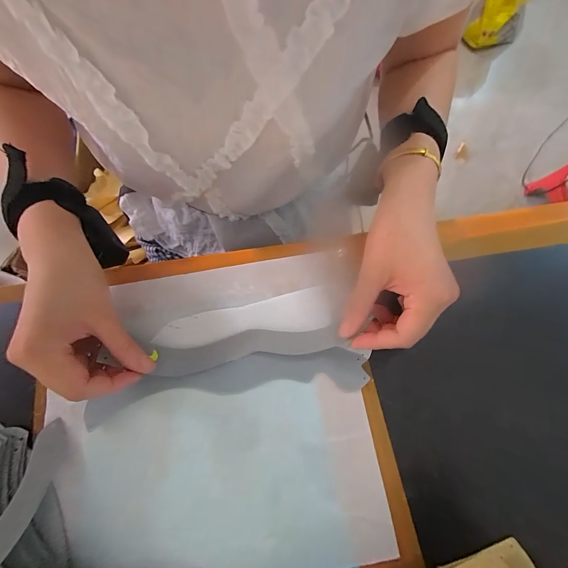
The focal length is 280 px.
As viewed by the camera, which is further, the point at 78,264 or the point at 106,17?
the point at 78,264

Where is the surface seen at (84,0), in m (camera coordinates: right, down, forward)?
(-0.103, -0.146, 0.146)

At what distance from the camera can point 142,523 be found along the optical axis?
8.72 inches

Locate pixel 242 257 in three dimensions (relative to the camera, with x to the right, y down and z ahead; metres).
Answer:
(-0.042, -0.027, 0.289)

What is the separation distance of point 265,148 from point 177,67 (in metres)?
0.078

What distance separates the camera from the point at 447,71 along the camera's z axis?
283mm

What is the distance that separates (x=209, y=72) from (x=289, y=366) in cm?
22.8

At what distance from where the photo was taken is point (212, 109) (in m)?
0.203

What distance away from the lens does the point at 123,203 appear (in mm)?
412

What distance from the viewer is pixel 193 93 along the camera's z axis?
194 millimetres

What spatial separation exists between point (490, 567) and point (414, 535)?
0.057m

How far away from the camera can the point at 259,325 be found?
262 millimetres

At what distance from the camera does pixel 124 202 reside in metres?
0.411

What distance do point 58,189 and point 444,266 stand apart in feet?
1.062

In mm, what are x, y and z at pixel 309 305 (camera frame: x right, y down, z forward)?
(24, 20, 265)

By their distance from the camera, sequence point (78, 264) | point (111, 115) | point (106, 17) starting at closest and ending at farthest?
point (106, 17)
point (111, 115)
point (78, 264)

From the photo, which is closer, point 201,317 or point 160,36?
point 160,36

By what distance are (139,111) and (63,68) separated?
4.5 centimetres

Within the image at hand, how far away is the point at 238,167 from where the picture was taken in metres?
0.256

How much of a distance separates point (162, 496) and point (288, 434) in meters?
0.111

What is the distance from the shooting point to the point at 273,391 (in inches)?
9.91

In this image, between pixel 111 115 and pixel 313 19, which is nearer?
pixel 313 19

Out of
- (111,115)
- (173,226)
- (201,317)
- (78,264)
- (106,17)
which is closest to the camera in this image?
(106,17)
